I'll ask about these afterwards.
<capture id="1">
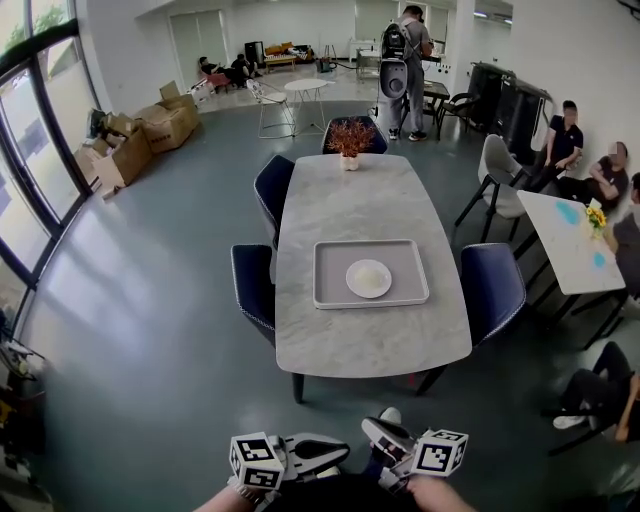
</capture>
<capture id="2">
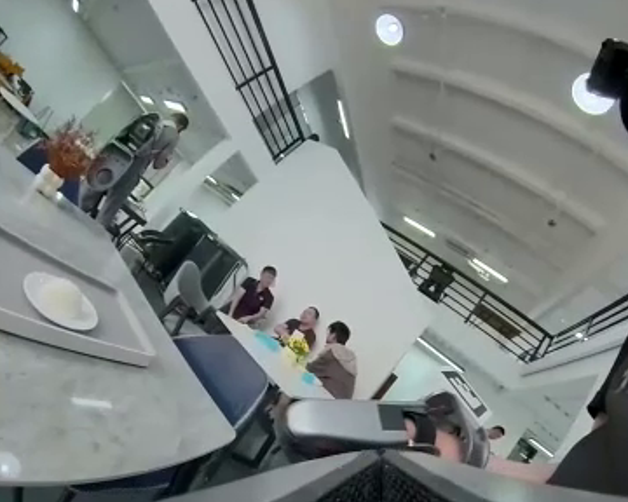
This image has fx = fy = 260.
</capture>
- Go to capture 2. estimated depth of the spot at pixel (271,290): 3.46 metres
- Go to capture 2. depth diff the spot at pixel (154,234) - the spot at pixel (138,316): 2.44 metres
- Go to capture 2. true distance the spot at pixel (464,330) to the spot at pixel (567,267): 2.90 metres
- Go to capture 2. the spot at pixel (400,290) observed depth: 3.10 metres
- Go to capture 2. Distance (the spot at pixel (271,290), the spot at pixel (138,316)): 2.83 metres
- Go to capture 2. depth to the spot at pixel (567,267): 3.94 metres
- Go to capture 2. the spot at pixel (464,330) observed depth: 3.79 metres
